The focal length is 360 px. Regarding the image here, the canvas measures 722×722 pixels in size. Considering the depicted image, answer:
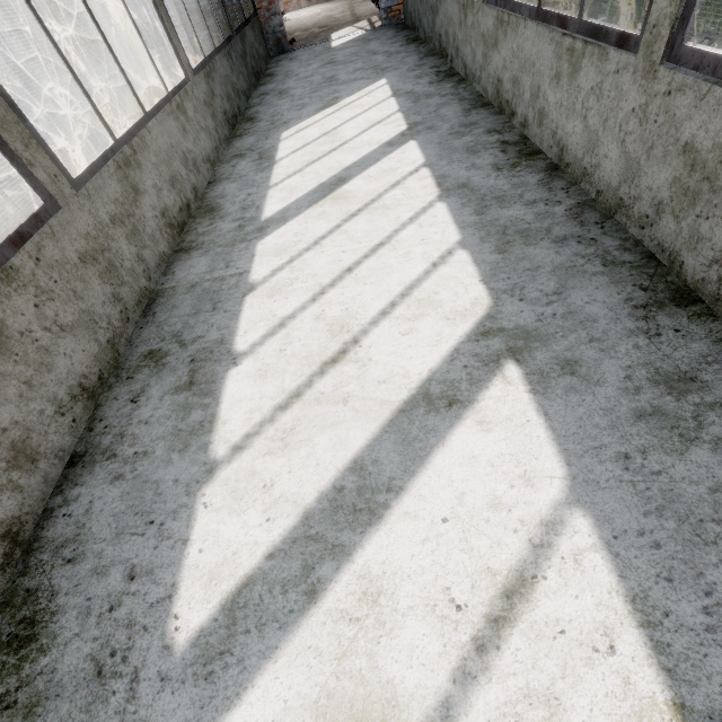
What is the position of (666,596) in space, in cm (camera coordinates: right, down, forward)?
(97, 74, 114)

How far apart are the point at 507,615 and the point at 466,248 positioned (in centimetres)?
210

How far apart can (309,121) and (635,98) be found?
4.23 metres

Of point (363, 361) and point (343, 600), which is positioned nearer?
point (343, 600)

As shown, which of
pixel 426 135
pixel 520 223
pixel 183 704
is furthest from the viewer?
pixel 426 135

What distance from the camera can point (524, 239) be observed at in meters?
2.44

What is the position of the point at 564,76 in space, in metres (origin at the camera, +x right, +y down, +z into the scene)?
(1.52, -2.12, 2.69)

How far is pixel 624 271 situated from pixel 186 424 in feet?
8.58

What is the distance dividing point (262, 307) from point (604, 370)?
6.71 ft

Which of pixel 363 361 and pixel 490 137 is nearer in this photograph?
pixel 363 361

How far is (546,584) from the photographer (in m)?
1.22

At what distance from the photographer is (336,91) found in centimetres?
582

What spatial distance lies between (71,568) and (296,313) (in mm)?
1691

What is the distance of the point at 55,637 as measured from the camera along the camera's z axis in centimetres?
140

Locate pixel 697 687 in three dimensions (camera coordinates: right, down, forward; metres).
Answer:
(0.94, 0.91, 1.01)

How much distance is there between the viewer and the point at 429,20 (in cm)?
641

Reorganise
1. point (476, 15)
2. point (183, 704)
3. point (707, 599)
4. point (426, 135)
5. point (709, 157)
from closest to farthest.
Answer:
point (707, 599), point (183, 704), point (709, 157), point (426, 135), point (476, 15)

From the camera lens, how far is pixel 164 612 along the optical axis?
54.6 inches

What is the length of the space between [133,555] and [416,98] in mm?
5703

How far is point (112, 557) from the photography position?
61.6 inches

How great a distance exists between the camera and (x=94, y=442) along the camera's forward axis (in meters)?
2.01

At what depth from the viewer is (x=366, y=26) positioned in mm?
9422

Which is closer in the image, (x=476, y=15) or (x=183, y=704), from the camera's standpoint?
(x=183, y=704)
